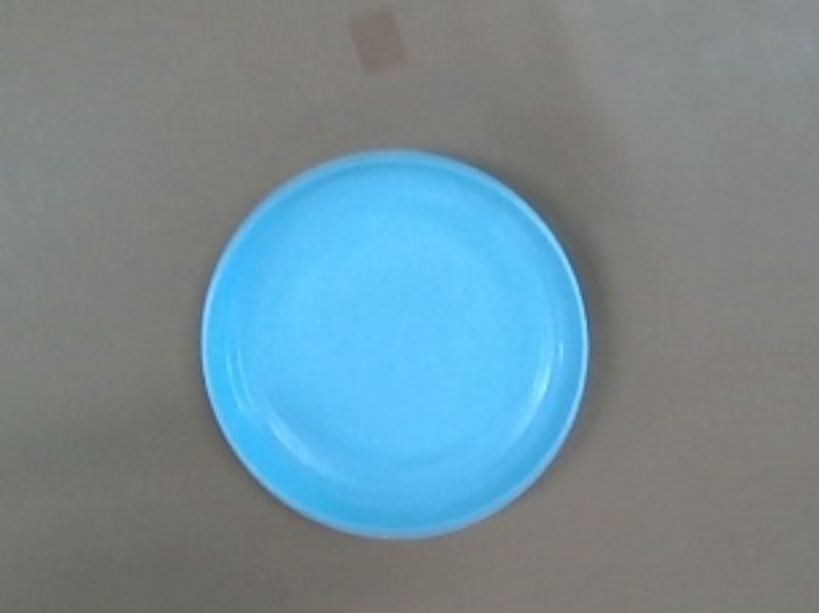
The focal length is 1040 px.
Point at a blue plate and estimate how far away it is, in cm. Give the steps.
Position in the image: (393, 342)
Edges: (201, 345), (590, 345)
Size in the image = 590 − 201 = 389 px
True size ≈ 20.0 cm
Depth = focal length × true size / size in the image = 1040 × 20.0 / 389 = 53.5 cm
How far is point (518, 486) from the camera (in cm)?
53.6
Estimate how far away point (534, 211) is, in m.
0.55
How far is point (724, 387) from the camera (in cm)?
55.4
